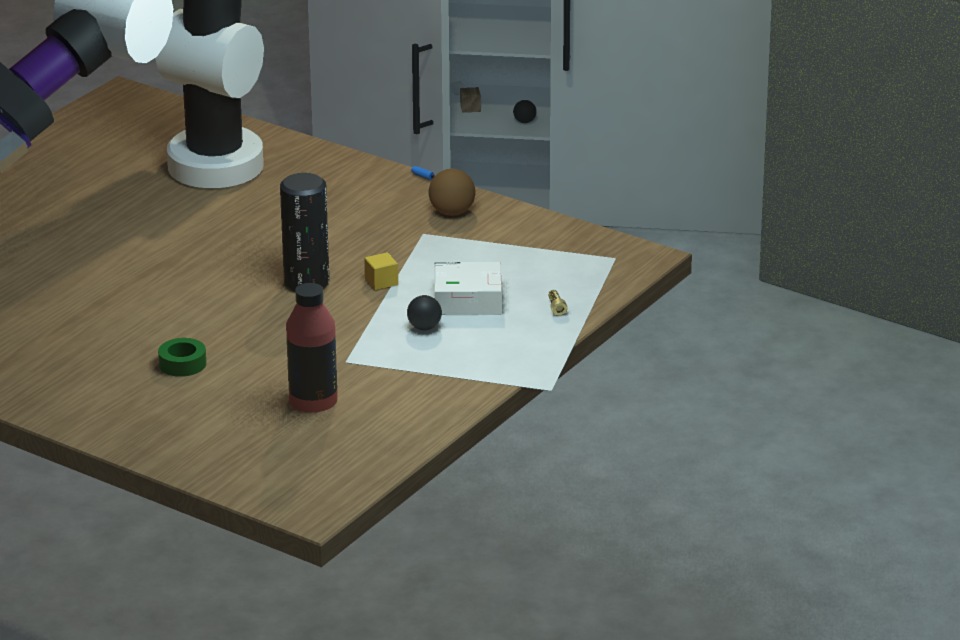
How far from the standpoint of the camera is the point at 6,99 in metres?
3.400

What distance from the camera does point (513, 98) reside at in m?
5.386

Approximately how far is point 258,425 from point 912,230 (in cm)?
182.5

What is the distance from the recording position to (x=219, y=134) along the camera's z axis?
383.2 cm

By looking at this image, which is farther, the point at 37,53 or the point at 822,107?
the point at 822,107

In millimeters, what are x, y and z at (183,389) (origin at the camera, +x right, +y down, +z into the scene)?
(-326, 76, 3437)

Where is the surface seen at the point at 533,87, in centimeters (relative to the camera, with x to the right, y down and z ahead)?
(9.3, -40.4, 542.3)

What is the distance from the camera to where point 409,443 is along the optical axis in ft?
10.953

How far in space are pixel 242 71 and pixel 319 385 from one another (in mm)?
572

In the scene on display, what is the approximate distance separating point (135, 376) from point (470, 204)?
1.707ft

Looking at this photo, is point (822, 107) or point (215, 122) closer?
point (215, 122)

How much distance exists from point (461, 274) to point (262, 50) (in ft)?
1.433

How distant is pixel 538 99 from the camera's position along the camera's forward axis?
538.2cm

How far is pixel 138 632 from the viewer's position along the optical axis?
4.306 m

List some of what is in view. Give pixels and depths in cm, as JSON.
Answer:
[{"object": "can", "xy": [304, 230], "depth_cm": 357.5}]

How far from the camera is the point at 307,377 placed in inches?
132.75

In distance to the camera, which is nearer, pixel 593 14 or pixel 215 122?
pixel 215 122

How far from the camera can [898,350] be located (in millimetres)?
4953
